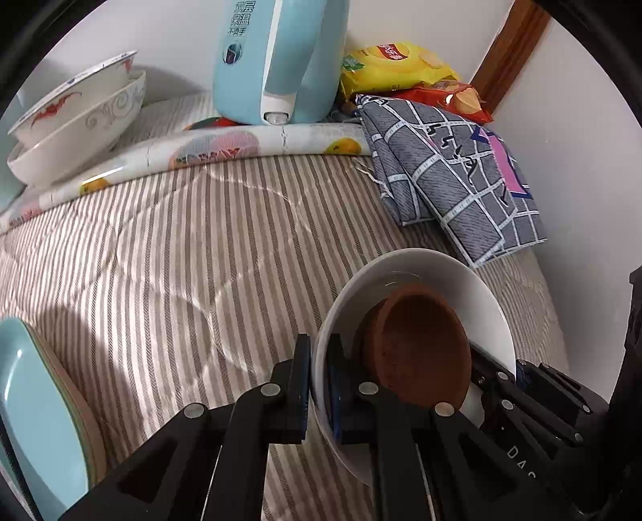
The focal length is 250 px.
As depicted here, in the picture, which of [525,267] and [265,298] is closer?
[265,298]

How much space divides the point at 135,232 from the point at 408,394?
0.218m

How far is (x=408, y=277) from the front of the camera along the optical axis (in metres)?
0.133

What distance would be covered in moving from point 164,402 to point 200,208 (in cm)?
14.3

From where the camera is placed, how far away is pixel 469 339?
13.3cm

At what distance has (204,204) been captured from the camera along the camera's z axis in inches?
6.89

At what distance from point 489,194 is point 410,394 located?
9.63 inches

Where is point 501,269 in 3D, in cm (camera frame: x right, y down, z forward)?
(21.3, -1.1, 22.7)

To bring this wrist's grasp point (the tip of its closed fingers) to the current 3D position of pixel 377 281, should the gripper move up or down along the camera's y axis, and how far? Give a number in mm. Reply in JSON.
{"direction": "up", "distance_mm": 33}

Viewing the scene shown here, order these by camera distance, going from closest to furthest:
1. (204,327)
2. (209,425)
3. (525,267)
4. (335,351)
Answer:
(209,425) → (335,351) → (204,327) → (525,267)

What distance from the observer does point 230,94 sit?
188mm

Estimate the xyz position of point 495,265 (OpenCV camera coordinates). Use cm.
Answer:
(20.1, -1.5, 22.6)

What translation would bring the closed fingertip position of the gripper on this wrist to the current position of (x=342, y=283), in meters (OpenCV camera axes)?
(0.018, -0.031, 0.042)

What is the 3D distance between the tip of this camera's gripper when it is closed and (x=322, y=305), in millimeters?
37

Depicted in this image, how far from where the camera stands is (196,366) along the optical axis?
0.128 meters

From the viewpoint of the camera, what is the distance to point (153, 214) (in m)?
0.162

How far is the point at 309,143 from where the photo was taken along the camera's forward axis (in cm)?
20.3

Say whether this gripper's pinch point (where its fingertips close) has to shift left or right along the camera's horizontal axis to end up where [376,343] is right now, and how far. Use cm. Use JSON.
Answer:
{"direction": "right", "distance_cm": 2.5}

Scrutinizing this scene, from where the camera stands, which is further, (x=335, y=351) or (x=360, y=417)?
(x=335, y=351)

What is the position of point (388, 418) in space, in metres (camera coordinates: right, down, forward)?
(0.022, 0.042, 0.064)

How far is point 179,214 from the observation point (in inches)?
6.57

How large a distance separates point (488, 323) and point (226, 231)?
188 mm

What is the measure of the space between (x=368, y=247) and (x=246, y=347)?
11.8 centimetres

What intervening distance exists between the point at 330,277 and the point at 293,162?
0.122 m

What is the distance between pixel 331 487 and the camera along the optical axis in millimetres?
112

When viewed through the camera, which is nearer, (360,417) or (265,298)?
(360,417)

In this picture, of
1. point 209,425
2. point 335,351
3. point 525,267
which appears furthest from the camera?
point 525,267
